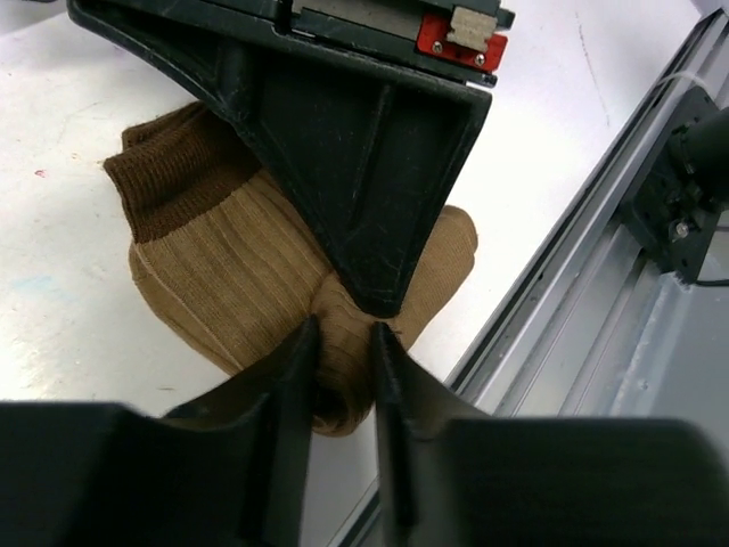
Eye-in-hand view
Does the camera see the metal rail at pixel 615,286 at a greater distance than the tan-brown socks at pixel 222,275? yes
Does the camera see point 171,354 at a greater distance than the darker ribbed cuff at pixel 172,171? yes
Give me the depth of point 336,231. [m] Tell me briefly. Looking through the camera, point 336,231 is about 0.136 m away.
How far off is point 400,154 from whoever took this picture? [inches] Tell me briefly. The distance from the camera to point 400,154 is 4.8 in.
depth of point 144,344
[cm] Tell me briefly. From the viewpoint of this photo, point 144,344 is 14.6 cm away.
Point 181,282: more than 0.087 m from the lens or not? yes
